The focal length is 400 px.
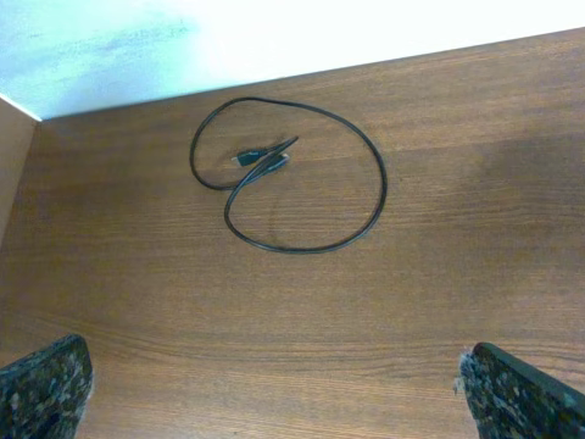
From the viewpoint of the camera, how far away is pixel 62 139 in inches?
28.46

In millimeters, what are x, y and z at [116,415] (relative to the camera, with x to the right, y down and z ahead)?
(-232, 257, 512)

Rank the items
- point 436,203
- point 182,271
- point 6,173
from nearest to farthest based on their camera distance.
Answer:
1. point 436,203
2. point 182,271
3. point 6,173

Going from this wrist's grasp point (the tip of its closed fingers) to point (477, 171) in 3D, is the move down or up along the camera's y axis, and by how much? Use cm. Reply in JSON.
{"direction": "up", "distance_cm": 9.2}

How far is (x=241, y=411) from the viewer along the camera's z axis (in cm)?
46.6

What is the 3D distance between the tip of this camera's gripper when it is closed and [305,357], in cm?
39.2

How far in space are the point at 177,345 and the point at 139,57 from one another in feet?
1.392

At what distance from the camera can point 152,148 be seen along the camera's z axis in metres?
0.647

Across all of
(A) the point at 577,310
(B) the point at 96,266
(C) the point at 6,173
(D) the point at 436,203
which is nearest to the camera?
(A) the point at 577,310

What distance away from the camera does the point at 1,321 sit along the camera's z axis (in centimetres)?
62.2

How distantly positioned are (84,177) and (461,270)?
0.607 metres

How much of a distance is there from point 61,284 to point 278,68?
47.5cm

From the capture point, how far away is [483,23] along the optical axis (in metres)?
0.500

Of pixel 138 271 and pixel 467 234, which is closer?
pixel 467 234

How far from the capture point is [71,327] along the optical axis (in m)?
0.579

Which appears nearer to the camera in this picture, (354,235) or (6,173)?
(354,235)

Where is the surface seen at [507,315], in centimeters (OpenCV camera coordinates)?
(22.7, 10.1, 41.8)

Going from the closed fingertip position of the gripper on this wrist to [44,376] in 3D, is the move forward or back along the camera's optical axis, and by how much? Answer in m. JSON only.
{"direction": "back", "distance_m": 0.020}

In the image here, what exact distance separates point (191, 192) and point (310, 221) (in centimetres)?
19.3

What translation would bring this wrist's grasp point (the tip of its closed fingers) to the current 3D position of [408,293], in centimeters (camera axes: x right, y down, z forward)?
(13.6, 5.1, 36.0)

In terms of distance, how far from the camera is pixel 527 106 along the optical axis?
484 millimetres

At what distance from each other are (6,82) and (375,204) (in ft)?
2.139

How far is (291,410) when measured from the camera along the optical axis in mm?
450

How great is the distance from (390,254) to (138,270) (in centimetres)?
35.9

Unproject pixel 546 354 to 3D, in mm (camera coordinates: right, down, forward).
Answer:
(254, 135, 396)

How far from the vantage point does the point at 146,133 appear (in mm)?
662

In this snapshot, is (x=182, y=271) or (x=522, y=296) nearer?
(x=522, y=296)
